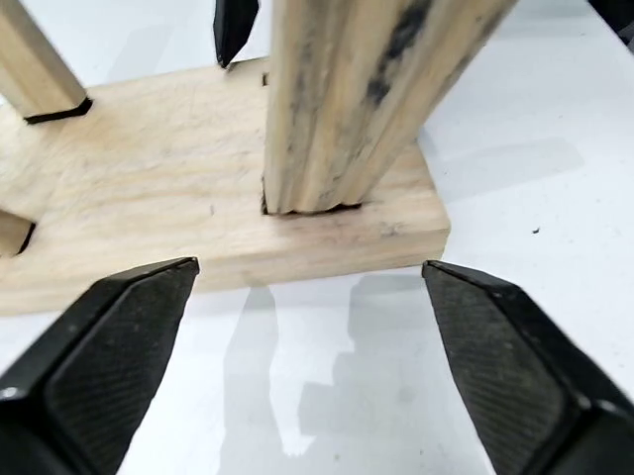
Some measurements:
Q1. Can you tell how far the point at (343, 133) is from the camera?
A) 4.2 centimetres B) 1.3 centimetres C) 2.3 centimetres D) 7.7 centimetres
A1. D) 7.7 centimetres

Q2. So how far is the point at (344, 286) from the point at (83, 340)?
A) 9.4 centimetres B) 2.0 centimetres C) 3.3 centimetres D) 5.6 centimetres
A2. A) 9.4 centimetres

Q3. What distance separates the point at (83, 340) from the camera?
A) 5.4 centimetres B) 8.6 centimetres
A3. A) 5.4 centimetres

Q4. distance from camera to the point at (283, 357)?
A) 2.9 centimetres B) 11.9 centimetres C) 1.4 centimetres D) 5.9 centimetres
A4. B) 11.9 centimetres

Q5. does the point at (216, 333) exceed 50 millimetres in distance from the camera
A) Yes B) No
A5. A) Yes

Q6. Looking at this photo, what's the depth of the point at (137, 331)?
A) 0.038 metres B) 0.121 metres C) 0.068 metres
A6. C) 0.068 metres

